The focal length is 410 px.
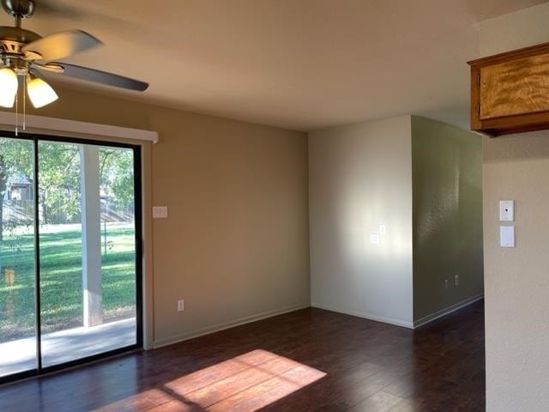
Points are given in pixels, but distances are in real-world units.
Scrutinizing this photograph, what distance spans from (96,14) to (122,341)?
118 inches

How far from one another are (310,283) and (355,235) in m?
1.03

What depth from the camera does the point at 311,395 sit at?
9.77 feet

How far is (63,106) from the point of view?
3.42 m

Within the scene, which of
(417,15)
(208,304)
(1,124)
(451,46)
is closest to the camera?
(417,15)

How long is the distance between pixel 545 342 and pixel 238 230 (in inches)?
130

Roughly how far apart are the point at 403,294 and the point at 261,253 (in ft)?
5.73

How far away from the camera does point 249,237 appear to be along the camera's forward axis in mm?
4922

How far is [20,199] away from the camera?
3295 millimetres

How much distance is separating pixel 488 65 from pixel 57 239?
3.43 meters

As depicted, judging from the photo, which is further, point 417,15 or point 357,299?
point 357,299

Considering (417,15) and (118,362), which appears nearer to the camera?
(417,15)

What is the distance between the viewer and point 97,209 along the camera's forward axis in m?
3.75

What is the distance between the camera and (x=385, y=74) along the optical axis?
10.2 ft

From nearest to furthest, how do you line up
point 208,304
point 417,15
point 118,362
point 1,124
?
point 417,15 < point 1,124 < point 118,362 < point 208,304

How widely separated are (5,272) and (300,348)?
2663mm

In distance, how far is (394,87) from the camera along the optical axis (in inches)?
136

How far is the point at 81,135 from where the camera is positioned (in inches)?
139

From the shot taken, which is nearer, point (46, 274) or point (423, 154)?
point (46, 274)

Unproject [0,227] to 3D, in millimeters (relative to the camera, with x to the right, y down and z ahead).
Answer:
(-2168, 166, 3205)

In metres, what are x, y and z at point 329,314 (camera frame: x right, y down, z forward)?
(0.71, 1.39, 5.21)

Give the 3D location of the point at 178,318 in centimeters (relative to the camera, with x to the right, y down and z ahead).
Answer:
(-99, 117, 421)

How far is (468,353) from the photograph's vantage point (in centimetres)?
377
